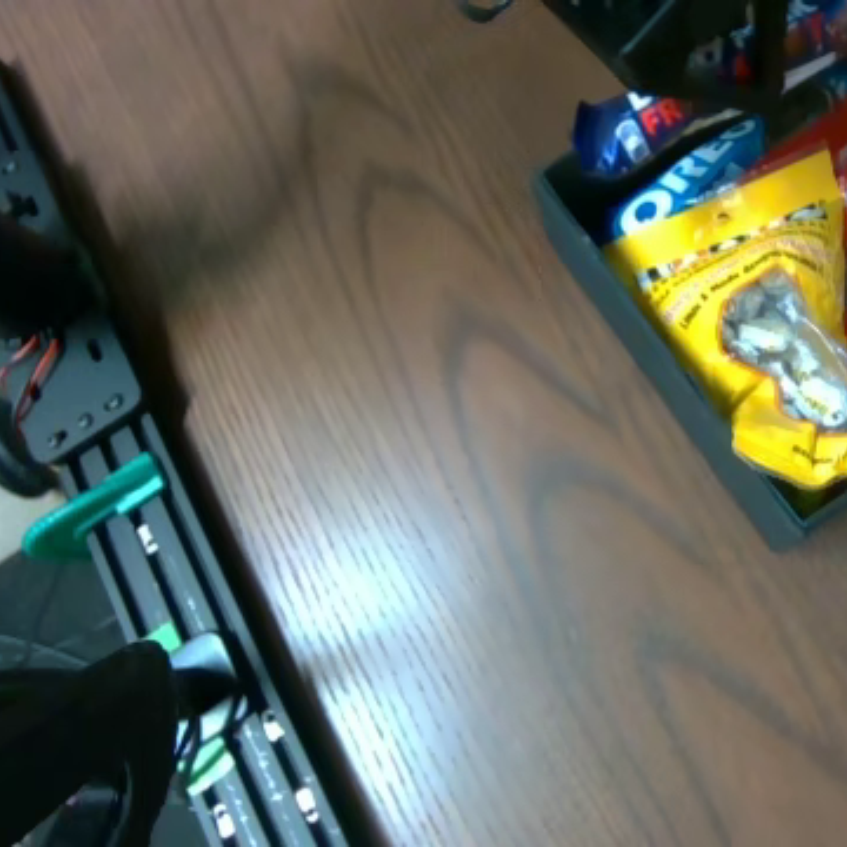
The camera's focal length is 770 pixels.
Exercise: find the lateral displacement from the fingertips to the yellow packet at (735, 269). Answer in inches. Right: 3.2 inches.
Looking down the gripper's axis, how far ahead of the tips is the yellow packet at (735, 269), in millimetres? Roughly 245 millimetres.
